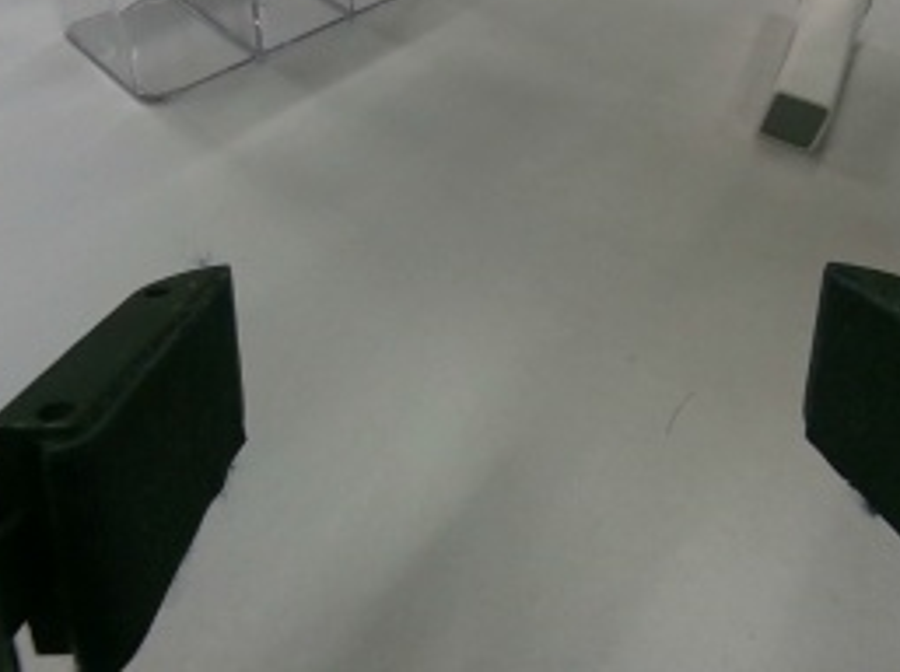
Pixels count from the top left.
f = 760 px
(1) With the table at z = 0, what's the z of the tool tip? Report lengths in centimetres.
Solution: 6.7 cm.
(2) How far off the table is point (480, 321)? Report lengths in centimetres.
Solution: 0.0 cm.
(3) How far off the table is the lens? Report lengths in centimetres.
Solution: 15.5 cm.
